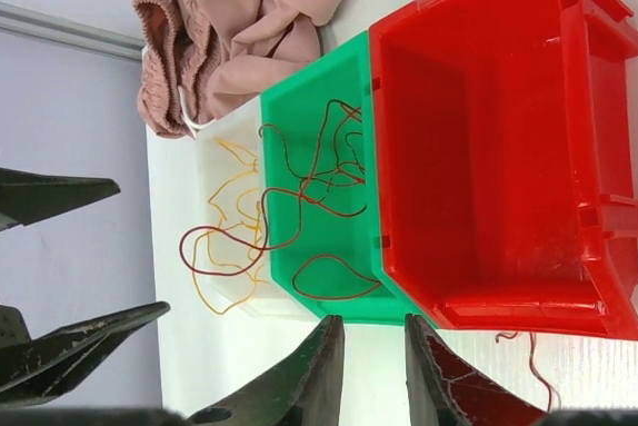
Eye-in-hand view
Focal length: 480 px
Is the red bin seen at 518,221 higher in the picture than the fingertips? yes
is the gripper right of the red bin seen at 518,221 no
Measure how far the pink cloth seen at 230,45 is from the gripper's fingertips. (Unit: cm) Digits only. 42.3
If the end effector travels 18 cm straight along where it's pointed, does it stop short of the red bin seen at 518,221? no
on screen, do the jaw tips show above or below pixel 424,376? above
